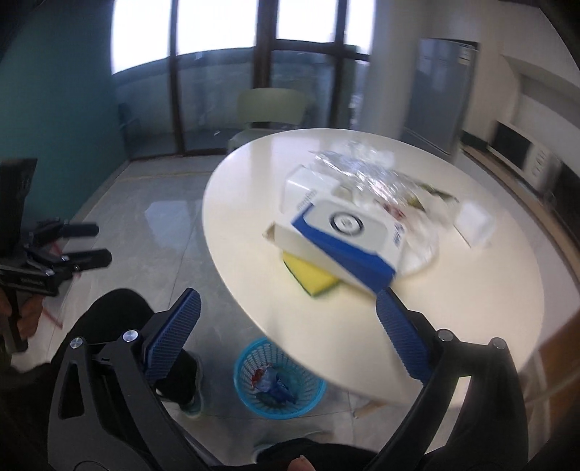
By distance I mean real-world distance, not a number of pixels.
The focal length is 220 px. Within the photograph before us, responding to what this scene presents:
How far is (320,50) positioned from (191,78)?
49.23 inches

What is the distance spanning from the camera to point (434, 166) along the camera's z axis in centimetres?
55.9

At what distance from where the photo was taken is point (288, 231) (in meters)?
0.208

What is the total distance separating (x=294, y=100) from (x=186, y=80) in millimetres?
1215

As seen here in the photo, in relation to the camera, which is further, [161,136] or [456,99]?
[161,136]

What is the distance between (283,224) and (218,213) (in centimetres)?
14.0

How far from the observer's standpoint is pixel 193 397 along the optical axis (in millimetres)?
556

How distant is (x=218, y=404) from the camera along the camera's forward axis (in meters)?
0.624

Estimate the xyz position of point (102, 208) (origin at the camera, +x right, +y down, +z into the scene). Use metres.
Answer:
(-1.604, -0.189, 1.435)

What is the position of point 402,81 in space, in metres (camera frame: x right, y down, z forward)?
(0.895, -1.166, 1.285)

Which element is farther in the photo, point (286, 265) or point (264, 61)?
point (264, 61)

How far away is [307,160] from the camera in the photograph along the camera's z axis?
471 mm

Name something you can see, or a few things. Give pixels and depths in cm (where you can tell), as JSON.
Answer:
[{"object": "round white table", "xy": [452, 307], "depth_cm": 20.9}, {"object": "white-and-blue carton", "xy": [337, 242], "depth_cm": 19.5}, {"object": "blue mesh bin", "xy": [278, 380]}, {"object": "yellow sponge", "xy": [310, 277], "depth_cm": 21.4}]

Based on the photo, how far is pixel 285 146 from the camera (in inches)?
20.67

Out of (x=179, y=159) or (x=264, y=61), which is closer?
(x=264, y=61)

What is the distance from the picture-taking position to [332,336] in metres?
0.189

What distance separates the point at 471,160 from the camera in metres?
0.930
